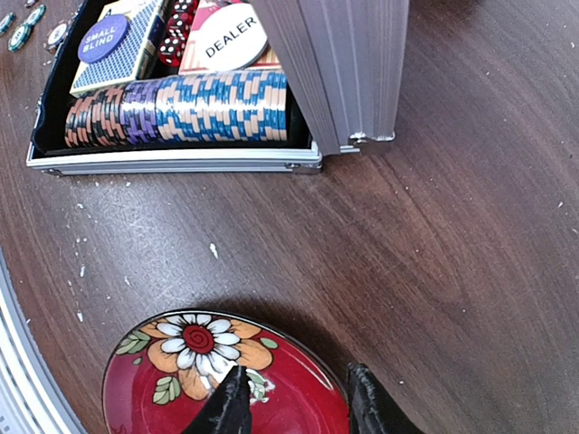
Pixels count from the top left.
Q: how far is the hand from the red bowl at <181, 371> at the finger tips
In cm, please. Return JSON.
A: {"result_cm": 10.0}
